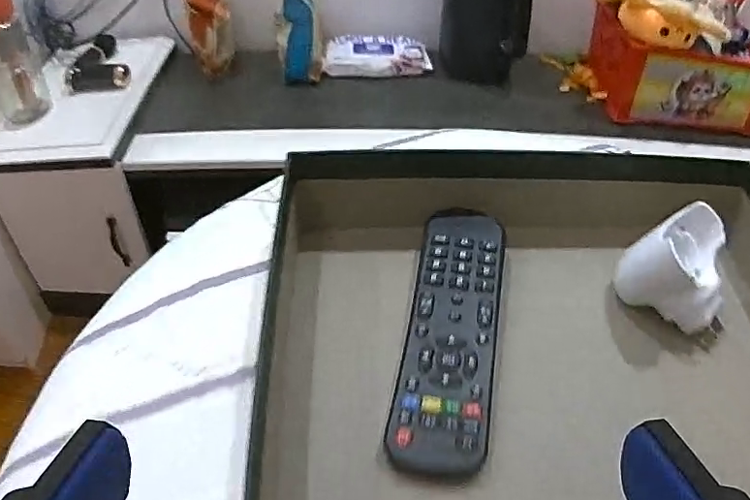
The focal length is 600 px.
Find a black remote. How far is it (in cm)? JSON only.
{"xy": [441, 410], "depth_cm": 25.5}
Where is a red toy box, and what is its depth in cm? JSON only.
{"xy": [651, 86], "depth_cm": 92.0}
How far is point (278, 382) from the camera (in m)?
0.25
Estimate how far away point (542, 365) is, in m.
0.28
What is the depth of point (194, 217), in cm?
102.1
